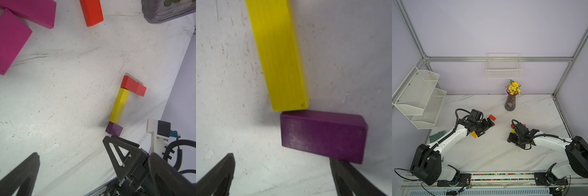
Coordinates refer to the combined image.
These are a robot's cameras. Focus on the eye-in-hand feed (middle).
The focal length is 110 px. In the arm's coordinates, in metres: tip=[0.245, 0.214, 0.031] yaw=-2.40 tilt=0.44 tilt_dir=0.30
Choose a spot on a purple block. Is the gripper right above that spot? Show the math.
Purple block: at (323, 135)
Where the gripper would land: (289, 144)
Error right in the picture ≈ 0.031 m
Error up in the picture ≈ 0.028 m
Picture right, in the arm's axes = (cos(yaw), sin(yaw)) = (cos(-2.40), sin(-2.40)) = (-0.737, -0.675)
Picture up, in the arm's axes = (-sin(yaw), cos(yaw)) = (0.675, -0.737)
Move = error right × picture right + error up × picture up = 0.031 × (-0.737, -0.675) + 0.028 × (0.675, -0.737) = (-0.004, -0.042) m
New position = tip + move = (0.245, 0.214) + (-0.004, -0.042) = (0.241, 0.172) m
Length of the move = √((-0.004)² + (-0.042)²) = 0.042 m
Lined up (within 0.02 m)? 0.042 ≥ 0.02, so no
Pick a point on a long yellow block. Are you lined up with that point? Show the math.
Long yellow block: at (279, 59)
Where the gripper would land: (289, 144)
Error right in the picture ≈ -0.004 m
Error up in the picture ≈ 0.077 m
Picture right, in the arm's axes = (cos(yaw), sin(yaw)) = (cos(-2.40), sin(-2.40)) = (-0.737, -0.675)
Picture up, in the arm's axes = (-sin(yaw), cos(yaw)) = (0.675, -0.737)
Move = error right × picture right + error up × picture up = -0.004 × (-0.737, -0.675) + 0.077 × (0.675, -0.737) = (0.055, -0.054) m
New position = tip + move = (0.245, 0.214) + (0.055, -0.054) = (0.300, 0.160) m
Length of the move = √(0.055² + (-0.054)²) = 0.077 m
Lined up (within 0.02 m)? 0.077 ≥ 0.02, so no
